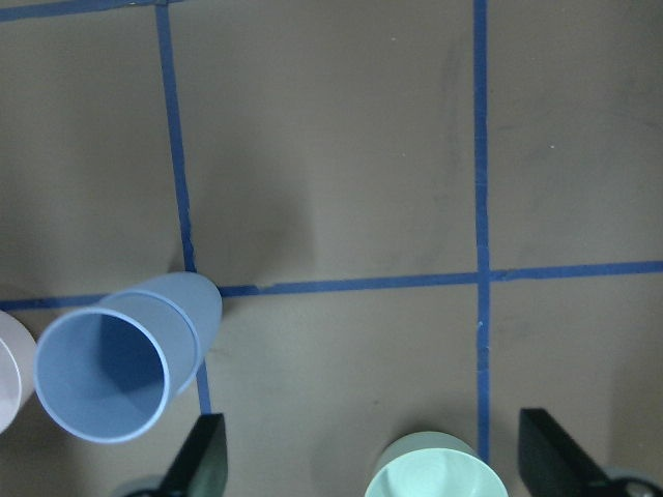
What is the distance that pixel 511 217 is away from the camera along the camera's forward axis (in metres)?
0.39

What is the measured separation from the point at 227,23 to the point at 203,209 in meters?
0.15

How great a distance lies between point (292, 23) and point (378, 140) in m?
0.11

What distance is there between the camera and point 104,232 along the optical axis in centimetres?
40.7

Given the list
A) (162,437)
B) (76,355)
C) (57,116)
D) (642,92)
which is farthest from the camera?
(162,437)

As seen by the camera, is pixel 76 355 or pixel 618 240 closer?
pixel 76 355

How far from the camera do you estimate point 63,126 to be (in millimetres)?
392

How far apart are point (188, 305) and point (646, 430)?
0.40 metres

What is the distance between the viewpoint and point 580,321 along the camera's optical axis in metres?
0.40

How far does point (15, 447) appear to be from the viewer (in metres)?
0.45

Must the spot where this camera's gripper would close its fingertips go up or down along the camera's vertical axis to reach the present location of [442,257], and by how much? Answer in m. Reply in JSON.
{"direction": "up", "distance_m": 0.050}

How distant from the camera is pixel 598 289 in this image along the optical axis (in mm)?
397

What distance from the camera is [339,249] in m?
0.40

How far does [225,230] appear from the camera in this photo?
15.83 inches

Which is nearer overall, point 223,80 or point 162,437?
point 223,80

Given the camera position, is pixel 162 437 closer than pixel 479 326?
No

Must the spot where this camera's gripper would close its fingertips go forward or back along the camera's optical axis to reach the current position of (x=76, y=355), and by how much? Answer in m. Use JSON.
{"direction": "forward", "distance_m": 0.142}

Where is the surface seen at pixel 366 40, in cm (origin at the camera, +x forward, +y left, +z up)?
(36.9, -2.5, 15.9)

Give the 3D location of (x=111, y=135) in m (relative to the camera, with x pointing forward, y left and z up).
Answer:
(0.391, 0.181, 0.092)

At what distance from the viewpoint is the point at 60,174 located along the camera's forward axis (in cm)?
39.9

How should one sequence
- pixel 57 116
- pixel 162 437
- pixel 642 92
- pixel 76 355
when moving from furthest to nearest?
pixel 162 437
pixel 57 116
pixel 642 92
pixel 76 355

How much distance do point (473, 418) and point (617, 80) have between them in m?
0.30

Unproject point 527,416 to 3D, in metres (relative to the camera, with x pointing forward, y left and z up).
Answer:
(0.139, -0.056, -0.049)

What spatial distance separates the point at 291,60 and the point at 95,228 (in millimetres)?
215

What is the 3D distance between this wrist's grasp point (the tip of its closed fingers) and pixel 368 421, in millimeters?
287

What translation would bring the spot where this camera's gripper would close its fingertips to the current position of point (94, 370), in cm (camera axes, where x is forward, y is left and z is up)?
(15.3, 16.7, -2.1)

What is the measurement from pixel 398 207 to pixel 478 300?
0.340 feet
